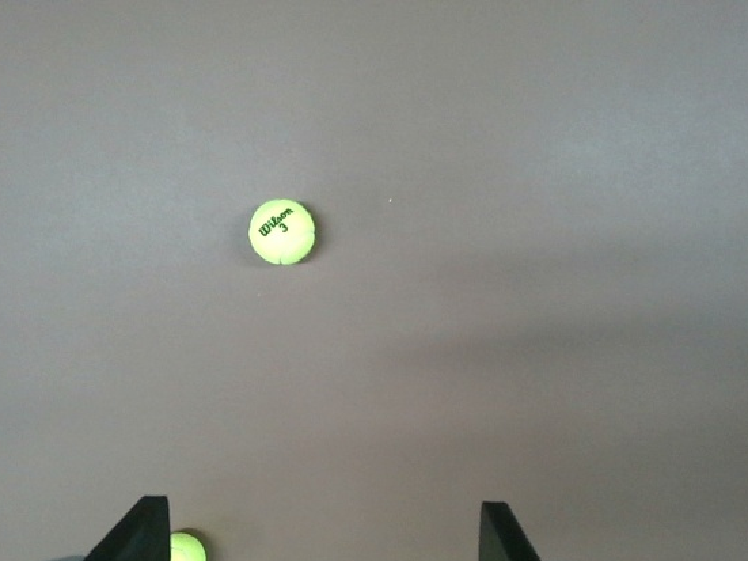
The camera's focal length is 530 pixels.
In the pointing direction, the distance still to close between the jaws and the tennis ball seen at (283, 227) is 382 millimetres.
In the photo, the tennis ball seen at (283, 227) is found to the left of the gripper.
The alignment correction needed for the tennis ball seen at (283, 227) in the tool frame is 67 millimetres left and 135 millimetres up.
